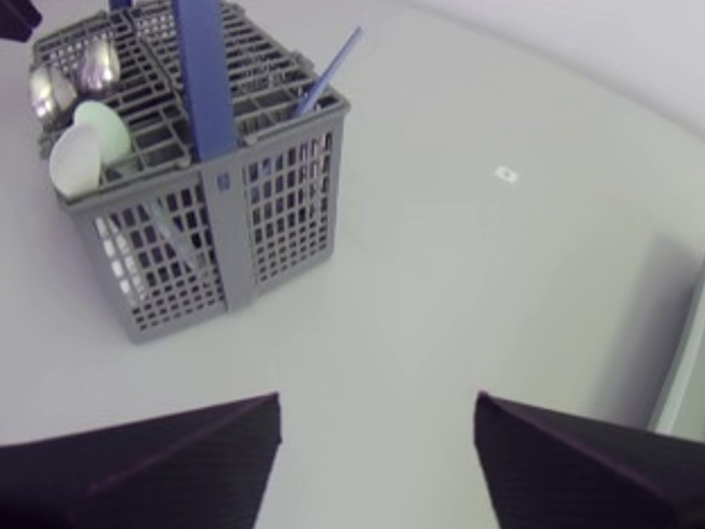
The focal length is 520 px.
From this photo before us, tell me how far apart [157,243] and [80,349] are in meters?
0.106

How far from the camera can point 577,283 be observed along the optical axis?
34.0cm

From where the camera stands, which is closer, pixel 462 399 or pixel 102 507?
pixel 102 507

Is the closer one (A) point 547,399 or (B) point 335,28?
(A) point 547,399

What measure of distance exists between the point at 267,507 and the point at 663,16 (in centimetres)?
60.9

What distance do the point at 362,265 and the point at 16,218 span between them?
281mm

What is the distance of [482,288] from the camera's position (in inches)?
13.09

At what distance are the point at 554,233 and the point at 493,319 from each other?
0.104 meters

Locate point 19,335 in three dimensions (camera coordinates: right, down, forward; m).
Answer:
(-0.219, 0.045, 0.284)

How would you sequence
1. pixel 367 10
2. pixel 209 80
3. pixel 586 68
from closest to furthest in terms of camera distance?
pixel 209 80 < pixel 586 68 < pixel 367 10

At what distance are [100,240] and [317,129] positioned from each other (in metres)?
0.116

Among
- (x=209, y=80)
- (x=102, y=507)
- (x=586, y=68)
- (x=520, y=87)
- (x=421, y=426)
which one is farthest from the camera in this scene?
(x=586, y=68)

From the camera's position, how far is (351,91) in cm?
48.2

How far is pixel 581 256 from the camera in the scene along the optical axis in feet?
1.173

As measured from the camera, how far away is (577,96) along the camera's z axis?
519 millimetres

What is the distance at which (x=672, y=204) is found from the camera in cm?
41.0

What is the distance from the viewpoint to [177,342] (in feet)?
0.958

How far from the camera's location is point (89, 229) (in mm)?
208

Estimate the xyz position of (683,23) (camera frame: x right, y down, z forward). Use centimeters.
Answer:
(37.0, -27.7, 44.7)

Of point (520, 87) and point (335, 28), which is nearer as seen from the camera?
point (520, 87)

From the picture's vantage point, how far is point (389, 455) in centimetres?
25.6

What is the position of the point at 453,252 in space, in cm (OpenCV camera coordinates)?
(7.0, -0.9, 35.2)

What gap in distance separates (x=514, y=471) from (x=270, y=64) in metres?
0.250
